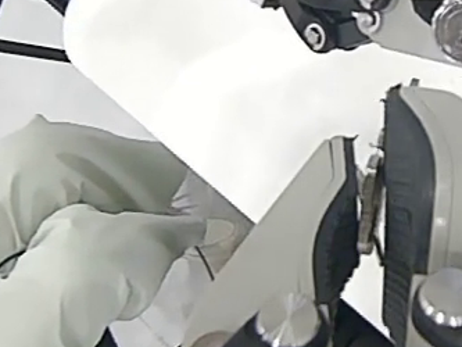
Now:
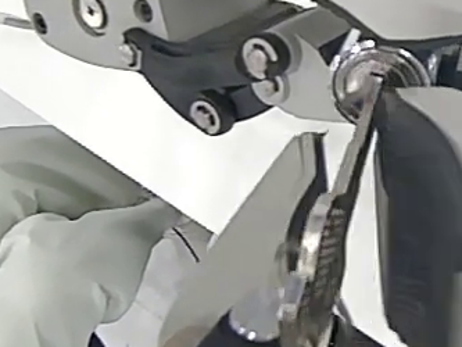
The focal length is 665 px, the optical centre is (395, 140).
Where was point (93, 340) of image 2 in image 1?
[106, 334]
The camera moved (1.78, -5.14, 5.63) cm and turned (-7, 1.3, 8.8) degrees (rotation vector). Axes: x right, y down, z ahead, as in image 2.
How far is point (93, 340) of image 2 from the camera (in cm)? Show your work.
Same point in image 1: (106, 334)
Lens distortion: small
With the camera's turn undone = (106, 334) rotated by (7, -1.3, -8.8) degrees = (124, 292)
Parallax in y = 292 − 340 = -48 px
Pixels from centre = 292 − 140 = 152 px
Depth = (focal length × move down − pixels from centre × move ahead) / parallax = (665 × (-5.14) − 152 × 5.63) / (-48) = (-3418.1 − 855.76) / (-48) = -4273.86 / (-48) = 89.0 cm
